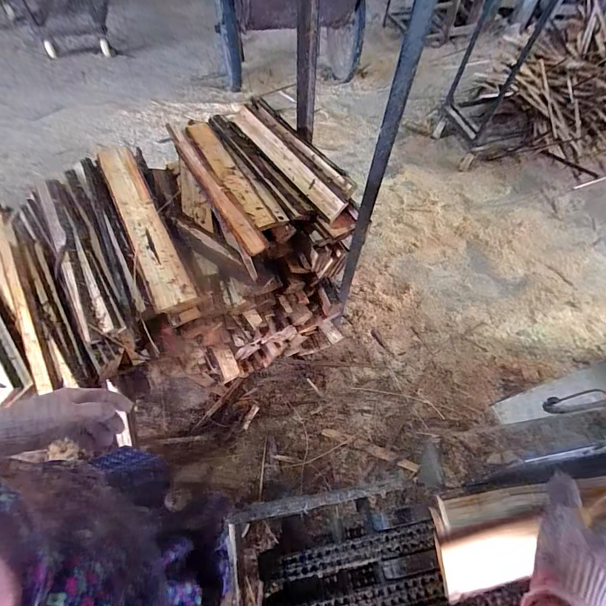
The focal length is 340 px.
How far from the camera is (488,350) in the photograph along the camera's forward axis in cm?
154.5

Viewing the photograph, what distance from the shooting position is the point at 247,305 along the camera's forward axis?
987 mm

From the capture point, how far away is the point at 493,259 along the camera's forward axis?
1819 mm

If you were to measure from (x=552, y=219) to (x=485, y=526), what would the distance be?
2113 mm

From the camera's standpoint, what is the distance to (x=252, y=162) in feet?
3.446

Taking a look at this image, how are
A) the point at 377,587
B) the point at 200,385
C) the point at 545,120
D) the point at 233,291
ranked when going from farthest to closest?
the point at 545,120 → the point at 200,385 → the point at 233,291 → the point at 377,587

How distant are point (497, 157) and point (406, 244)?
0.927 metres

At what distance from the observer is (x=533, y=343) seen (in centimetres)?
160.6

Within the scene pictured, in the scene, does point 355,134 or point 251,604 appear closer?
point 251,604

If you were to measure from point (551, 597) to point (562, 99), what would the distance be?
97.36 inches

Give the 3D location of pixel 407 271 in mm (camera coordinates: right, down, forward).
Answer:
(551, -160, 1775)

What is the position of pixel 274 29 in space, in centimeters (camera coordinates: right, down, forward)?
(-17.0, -166.6, 215.1)

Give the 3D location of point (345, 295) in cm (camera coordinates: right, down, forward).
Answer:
(14.0, -2.3, 111.1)

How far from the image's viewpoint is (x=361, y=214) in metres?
0.862

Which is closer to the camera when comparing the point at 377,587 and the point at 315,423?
the point at 377,587

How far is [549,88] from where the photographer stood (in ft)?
6.502

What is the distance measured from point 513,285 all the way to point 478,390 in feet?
2.162

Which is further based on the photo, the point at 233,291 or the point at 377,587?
the point at 233,291

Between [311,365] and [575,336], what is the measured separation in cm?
130.7

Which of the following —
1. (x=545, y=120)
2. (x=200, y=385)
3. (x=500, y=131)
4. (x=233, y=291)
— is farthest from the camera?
(x=500, y=131)

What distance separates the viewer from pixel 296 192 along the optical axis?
3.262 feet

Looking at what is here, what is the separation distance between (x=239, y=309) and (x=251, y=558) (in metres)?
0.869

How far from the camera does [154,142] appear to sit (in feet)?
7.681
